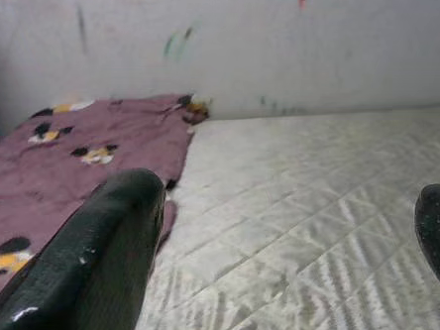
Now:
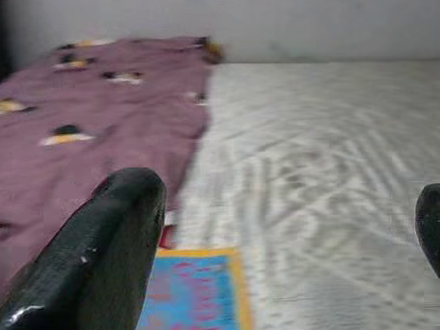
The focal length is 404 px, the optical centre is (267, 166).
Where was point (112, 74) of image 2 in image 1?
[84, 150]
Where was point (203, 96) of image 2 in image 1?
[174, 180]
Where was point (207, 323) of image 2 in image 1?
out of view
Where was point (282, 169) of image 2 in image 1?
[237, 312]
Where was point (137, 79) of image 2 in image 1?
[109, 156]
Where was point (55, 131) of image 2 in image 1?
[1, 247]
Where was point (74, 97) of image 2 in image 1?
[35, 190]
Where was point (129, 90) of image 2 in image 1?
[96, 175]
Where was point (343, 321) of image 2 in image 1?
out of view
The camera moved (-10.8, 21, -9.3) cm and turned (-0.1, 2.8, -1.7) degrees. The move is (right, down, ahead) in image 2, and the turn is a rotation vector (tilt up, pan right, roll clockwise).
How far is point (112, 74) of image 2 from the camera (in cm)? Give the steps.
Match in image 1: (84, 150)
Lens distortion: small
Corrected for the turn = (84, 150) rotated by (0.1, -2.8, 1.7) degrees = (60, 143)
Disparity in y = 143 − 74 = 69 px
Pixels from centre = 143 − 166 = -23 px
Depth = (focal length × move down − pixels from centre × move ahead) ÷ disparity = (404 × 21 − (-23) × (-9.3)) ÷ 69 = (8484 − 213.9) ÷ 69 = 8270.1 ÷ 69 = 119.9 cm
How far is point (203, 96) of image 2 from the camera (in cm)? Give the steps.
Match in image 1: (174, 180)
Lens distortion: small
Corrected for the turn = (174, 180) rotated by (0.1, -2.8, 1.7) degrees = (153, 176)
Disparity in y = 176 − 96 = 80 px
Pixels from centre = 176 − 166 = 10 px
Depth = (focal length × move down − pixels from centre × move ahead) ÷ disparity = (404 × 21 − 10 × (-9.3)) ÷ 80 = (8484 − (-93)) ÷ 80 = 8577 ÷ 80 = 107.2 cm
